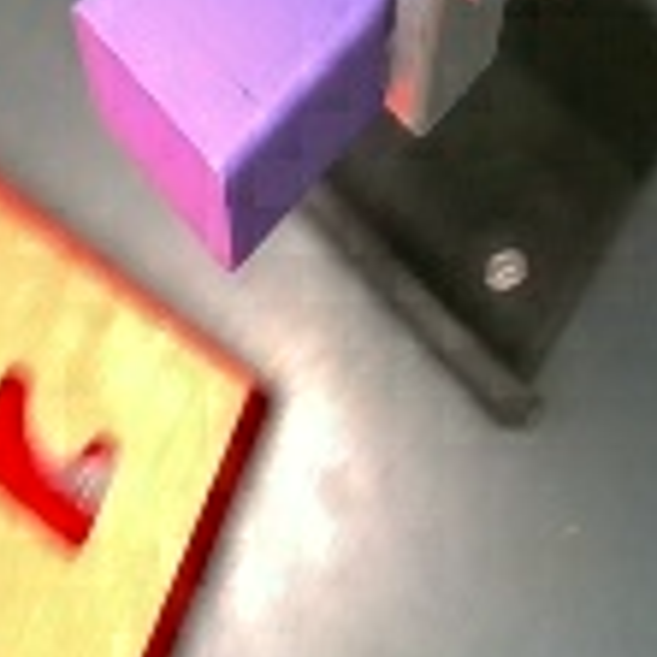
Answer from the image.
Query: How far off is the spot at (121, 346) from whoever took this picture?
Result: 274 millimetres
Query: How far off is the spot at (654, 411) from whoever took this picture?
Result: 311 millimetres
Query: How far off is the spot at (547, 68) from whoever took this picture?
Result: 309 millimetres
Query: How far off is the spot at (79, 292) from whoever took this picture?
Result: 276 millimetres
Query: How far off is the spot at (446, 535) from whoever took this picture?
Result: 313 millimetres
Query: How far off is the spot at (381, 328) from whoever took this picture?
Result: 319 millimetres
